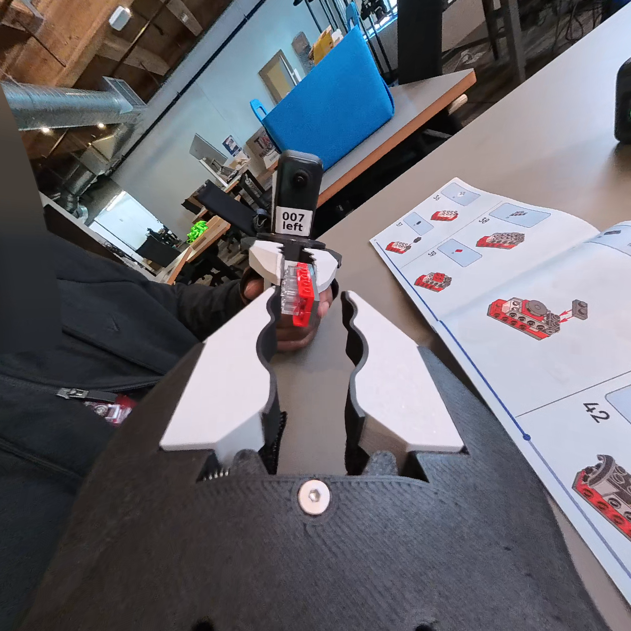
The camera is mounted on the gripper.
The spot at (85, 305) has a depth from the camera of 28.6 cm.
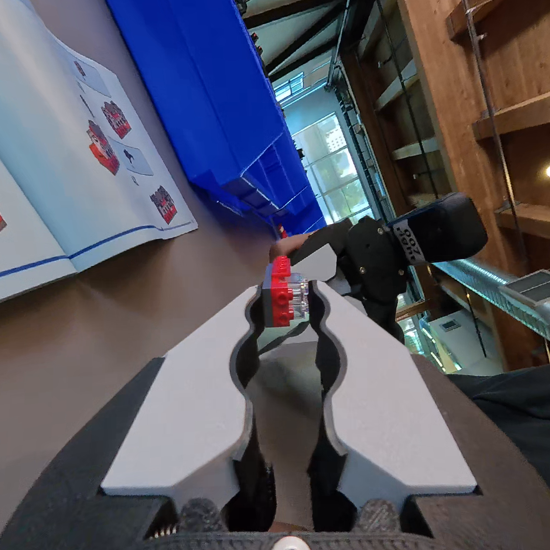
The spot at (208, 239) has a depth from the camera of 33.7 cm.
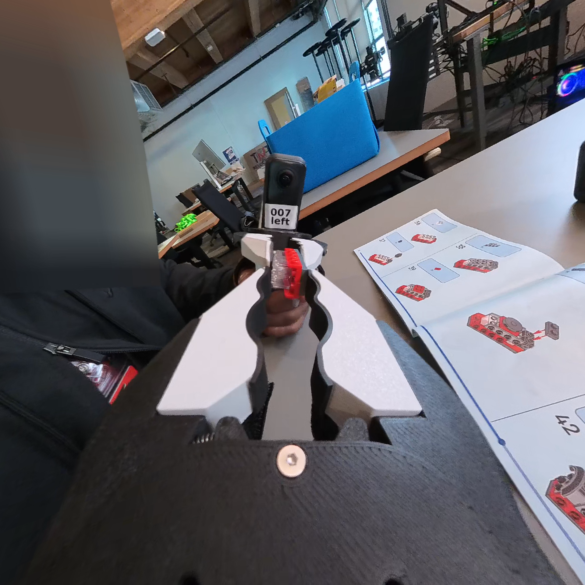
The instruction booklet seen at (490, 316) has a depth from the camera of 17.6 cm.
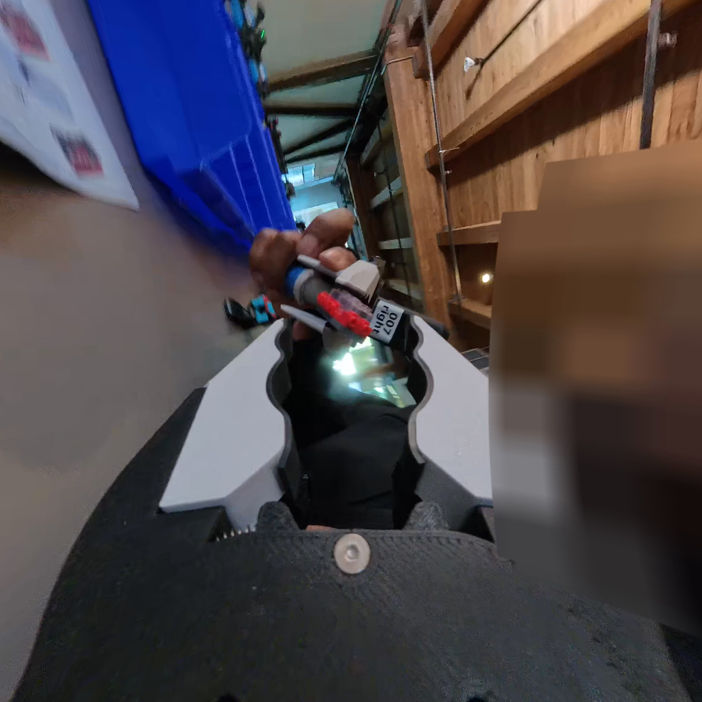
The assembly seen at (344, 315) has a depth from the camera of 15.4 cm.
